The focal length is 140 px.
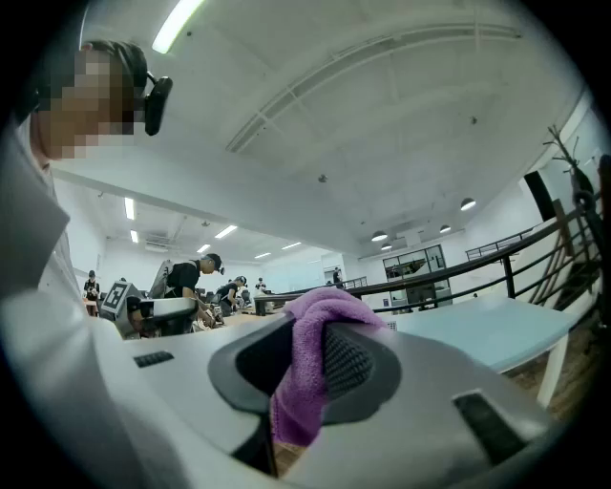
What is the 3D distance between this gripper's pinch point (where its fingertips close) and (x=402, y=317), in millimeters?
1179

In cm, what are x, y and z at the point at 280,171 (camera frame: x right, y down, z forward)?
(-56.8, -157.2, 299.6)

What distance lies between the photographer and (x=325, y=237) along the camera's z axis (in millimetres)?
4148

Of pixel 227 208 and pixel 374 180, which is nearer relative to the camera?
pixel 227 208

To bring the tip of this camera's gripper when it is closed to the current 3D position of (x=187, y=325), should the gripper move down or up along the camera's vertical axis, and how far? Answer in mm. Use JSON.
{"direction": "down", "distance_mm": 103}

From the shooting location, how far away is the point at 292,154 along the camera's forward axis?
264.3 centimetres

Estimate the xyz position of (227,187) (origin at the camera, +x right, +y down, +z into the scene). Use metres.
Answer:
(-1.278, -0.889, 2.111)

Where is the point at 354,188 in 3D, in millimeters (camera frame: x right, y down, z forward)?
(1335, -1451, 3675)

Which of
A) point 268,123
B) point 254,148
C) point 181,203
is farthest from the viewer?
point 254,148

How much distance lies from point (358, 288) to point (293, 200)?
2628 millimetres

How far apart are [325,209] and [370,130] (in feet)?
8.26

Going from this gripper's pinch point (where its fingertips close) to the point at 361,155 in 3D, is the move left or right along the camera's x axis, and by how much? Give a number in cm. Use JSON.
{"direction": "right", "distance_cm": 121.5}

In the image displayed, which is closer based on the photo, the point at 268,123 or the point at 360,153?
the point at 268,123

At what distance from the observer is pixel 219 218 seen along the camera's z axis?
2008mm

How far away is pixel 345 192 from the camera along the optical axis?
3.80m

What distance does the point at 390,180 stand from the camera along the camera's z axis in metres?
3.35

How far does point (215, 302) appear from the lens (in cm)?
245.5

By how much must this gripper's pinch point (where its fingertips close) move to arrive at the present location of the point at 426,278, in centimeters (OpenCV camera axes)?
(98.0, 24.2, 83.7)

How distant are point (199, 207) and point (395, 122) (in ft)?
12.01

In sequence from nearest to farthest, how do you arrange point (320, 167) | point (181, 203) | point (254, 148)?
point (181, 203), point (254, 148), point (320, 167)

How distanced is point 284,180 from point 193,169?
6.442ft

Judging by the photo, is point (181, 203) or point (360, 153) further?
point (360, 153)

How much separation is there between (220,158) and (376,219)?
16.856ft

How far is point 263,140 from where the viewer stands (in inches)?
89.39

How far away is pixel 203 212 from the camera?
5.870 feet

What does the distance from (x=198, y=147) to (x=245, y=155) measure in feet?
3.06

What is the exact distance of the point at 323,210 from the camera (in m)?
4.26
